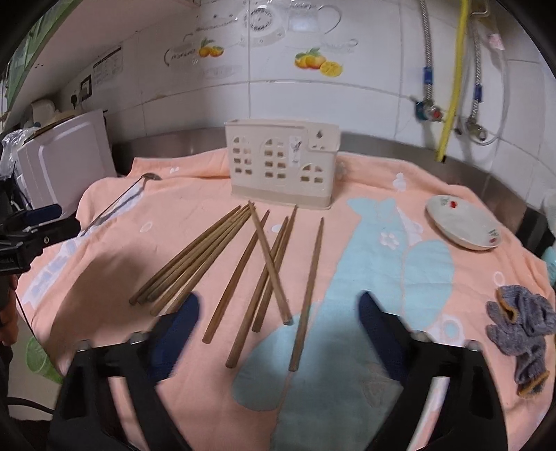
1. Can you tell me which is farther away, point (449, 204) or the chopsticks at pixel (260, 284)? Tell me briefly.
Looks like point (449, 204).
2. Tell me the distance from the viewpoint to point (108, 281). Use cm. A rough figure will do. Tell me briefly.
It's about 22 centimetres away.
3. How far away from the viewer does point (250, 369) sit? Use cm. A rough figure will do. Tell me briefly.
It's roughly 16 centimetres from the lens.
